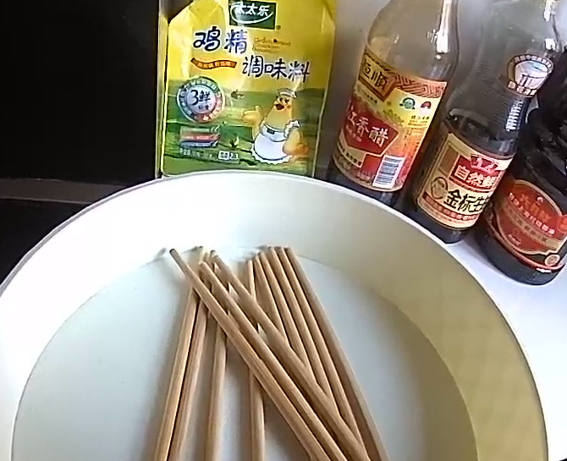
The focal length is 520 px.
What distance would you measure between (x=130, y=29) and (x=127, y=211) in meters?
0.117

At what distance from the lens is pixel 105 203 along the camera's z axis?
0.268 meters

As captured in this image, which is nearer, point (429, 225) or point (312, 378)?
point (312, 378)

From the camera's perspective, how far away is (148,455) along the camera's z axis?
9.08 inches

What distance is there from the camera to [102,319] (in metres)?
0.279

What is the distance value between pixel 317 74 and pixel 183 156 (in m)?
0.126

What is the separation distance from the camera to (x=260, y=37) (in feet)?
1.241

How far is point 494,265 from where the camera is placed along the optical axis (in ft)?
1.432

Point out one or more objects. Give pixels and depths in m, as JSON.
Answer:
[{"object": "round cream tray", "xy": [504, 355], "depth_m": 0.276}, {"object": "yellow seasoning pouch", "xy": [249, 76], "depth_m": 0.389}]

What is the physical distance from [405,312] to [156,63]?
0.226 metres

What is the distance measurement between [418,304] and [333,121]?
0.558ft

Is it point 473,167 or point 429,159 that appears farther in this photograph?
point 429,159

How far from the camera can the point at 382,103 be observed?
35.5 centimetres

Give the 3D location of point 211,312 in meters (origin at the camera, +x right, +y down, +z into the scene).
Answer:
(-0.041, 0.047, 0.292)

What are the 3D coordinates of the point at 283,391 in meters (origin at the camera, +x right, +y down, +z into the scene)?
(0.001, 0.084, 0.266)

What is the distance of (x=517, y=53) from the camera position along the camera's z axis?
0.316 meters

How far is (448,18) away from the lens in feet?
1.059

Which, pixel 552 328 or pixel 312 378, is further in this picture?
pixel 552 328
